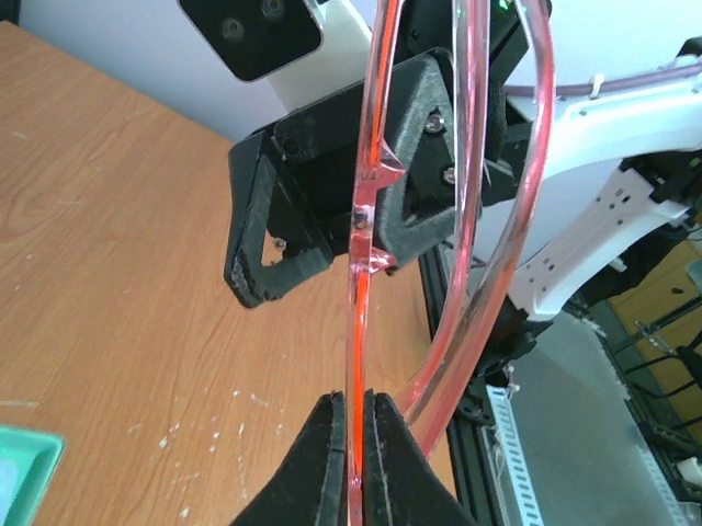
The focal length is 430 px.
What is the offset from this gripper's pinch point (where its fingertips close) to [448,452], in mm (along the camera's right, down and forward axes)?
(120, 191, 418)

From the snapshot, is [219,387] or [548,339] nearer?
[219,387]

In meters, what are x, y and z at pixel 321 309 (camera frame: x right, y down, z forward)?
(-0.033, 0.058, 0.553)

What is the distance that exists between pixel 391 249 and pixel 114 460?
311mm

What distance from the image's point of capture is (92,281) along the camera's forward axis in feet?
1.319

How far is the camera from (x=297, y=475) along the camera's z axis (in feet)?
0.199

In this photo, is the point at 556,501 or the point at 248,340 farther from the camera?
the point at 556,501

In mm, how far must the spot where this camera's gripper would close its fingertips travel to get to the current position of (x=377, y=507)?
38

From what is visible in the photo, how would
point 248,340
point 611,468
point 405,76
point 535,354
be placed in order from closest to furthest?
1. point 405,76
2. point 248,340
3. point 611,468
4. point 535,354

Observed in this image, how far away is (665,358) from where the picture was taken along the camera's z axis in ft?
9.136

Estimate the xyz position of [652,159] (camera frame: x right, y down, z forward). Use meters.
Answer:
(0.290, -0.100, 0.404)

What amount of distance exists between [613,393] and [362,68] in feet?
3.065

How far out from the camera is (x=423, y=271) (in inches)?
30.00

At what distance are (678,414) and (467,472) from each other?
9.781ft

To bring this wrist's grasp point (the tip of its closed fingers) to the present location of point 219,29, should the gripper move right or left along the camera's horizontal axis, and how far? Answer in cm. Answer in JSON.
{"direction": "left", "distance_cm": 4.9}

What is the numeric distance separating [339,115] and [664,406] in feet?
11.179

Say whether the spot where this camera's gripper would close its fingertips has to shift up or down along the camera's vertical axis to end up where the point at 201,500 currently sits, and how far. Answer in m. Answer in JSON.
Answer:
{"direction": "down", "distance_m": 0.150}

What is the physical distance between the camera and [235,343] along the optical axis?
447 mm

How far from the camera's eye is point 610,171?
0.782m

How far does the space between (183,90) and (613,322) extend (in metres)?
3.348

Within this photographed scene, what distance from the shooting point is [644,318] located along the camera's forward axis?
9.717ft

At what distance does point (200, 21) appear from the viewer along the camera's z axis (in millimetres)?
156

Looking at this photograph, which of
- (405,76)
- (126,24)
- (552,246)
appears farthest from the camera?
(126,24)

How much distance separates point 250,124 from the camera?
2.370 ft

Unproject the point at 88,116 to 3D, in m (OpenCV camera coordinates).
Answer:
(-0.332, -0.189, 0.544)

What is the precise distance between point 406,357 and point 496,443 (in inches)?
6.37
